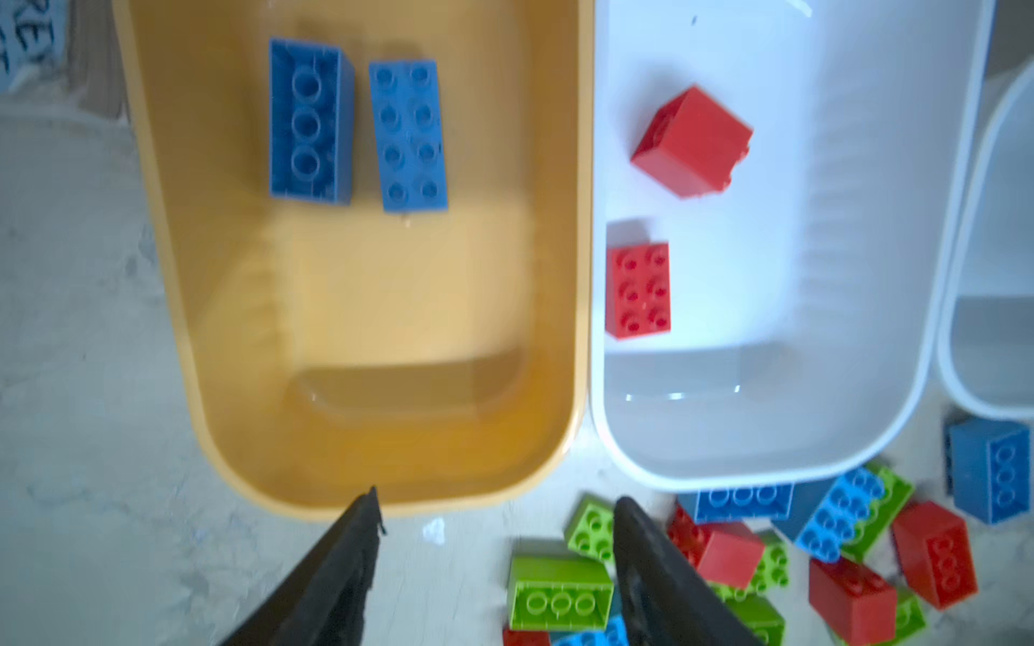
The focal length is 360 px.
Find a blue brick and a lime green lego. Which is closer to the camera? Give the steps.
Blue brick: at (404, 82), depth ≈ 16.7 cm
Lime green lego: at (561, 590), depth ≈ 23.6 cm
Depths: 16.7 < 23.6
Answer: blue brick
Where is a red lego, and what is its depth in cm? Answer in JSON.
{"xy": [694, 142], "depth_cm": 17.4}
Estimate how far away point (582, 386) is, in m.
0.16
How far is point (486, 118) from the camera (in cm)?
19.1
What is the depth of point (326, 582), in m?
0.07
